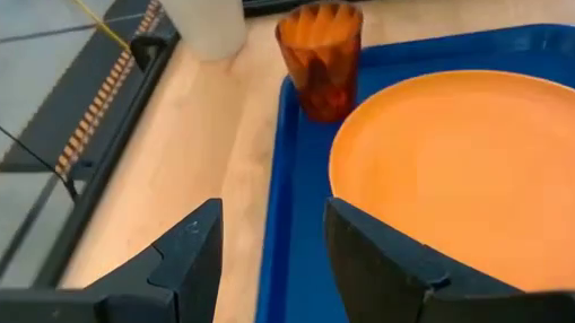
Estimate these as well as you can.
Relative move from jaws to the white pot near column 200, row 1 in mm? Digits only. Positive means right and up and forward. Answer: -64, 85, 436
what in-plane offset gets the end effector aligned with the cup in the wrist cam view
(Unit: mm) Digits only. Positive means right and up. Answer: 72, 24
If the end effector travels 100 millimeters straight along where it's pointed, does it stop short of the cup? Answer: yep
